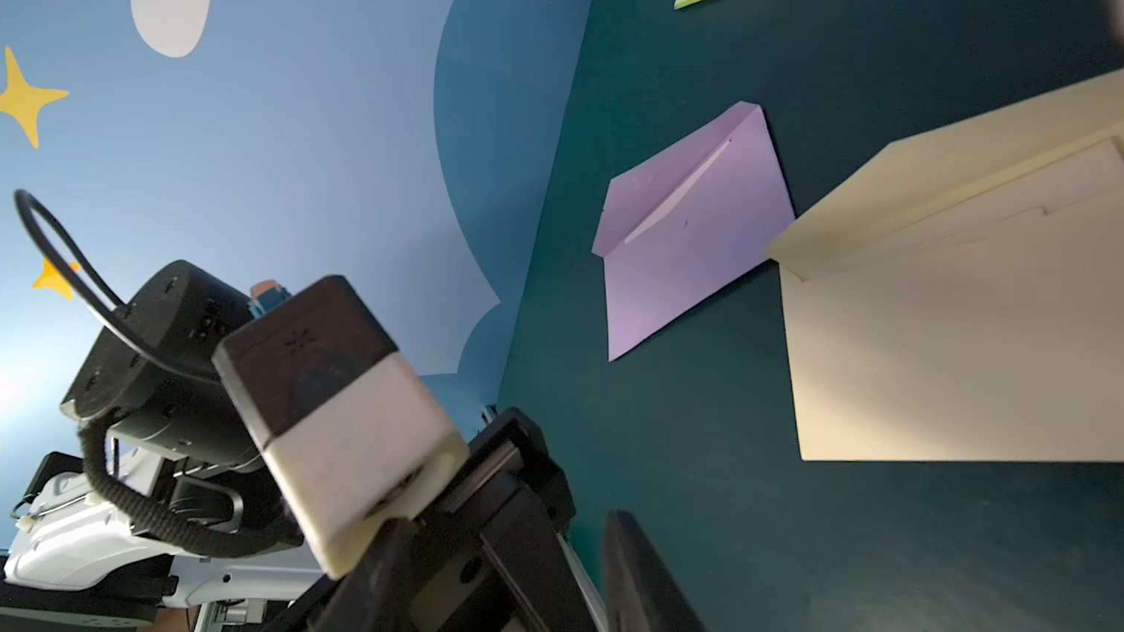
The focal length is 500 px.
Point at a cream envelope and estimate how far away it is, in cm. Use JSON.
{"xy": [975, 353], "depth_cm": 21.1}
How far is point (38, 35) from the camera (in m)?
0.594
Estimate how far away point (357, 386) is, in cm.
10.4
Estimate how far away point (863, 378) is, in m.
0.254
